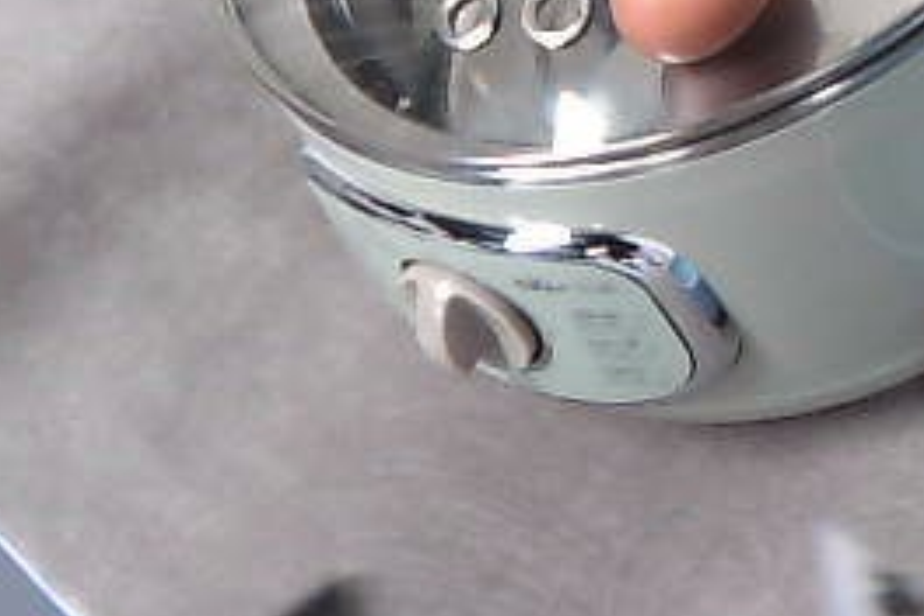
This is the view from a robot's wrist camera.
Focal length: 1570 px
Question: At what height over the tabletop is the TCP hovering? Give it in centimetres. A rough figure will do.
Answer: 26 centimeters

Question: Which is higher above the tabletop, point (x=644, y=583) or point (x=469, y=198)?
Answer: point (x=469, y=198)

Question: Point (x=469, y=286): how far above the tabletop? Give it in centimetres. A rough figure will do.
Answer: 10 centimeters

